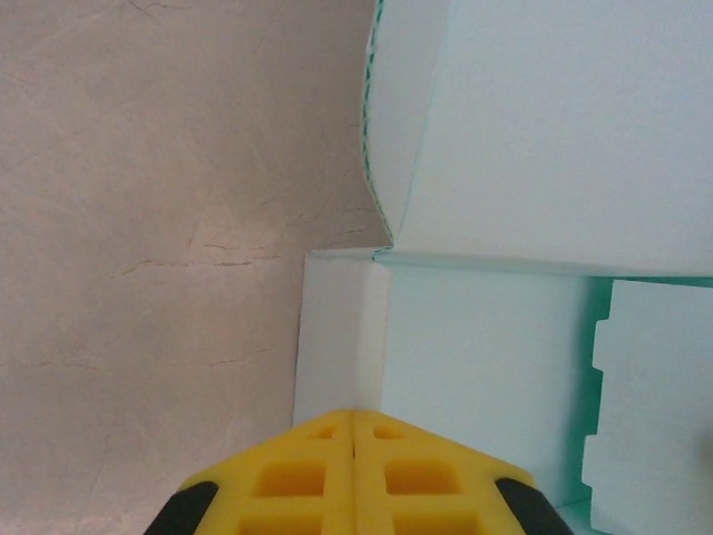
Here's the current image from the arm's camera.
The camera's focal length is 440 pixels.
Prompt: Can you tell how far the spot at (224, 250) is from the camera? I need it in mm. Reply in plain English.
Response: The spot at (224, 250) has a depth from the camera of 118 mm.

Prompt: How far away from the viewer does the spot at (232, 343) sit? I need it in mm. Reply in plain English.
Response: The spot at (232, 343) is at a depth of 121 mm.

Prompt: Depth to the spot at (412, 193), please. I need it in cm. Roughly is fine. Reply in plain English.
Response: The spot at (412, 193) has a depth from the camera of 9 cm.

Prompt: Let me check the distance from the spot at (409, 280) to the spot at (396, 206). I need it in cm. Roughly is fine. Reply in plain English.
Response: Measured in 3D, the distance from the spot at (409, 280) to the spot at (396, 206) is 5 cm.

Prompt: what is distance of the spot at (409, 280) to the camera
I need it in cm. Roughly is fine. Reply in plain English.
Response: Seen from the camera, the spot at (409, 280) lies at a depth of 14 cm.

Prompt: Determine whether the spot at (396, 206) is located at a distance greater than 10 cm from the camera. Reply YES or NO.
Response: NO

